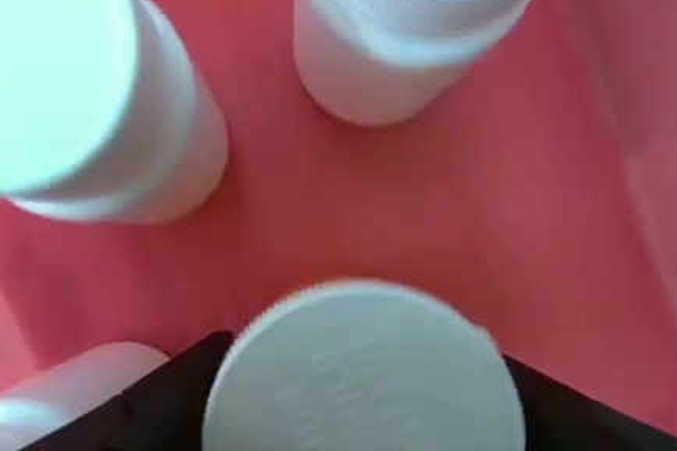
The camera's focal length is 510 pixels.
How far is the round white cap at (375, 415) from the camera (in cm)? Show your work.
Physical span ≈ 4.5 cm
Edges: (205, 415), (523, 415)
Span in the image = 523 - 205 = 318 px
Distance from the camera = focal length · physical span / span in the image = 510 · 4.5 / 318 = 7.2 cm
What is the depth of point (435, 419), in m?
0.07
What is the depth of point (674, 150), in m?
0.13
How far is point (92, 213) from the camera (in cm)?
8.2
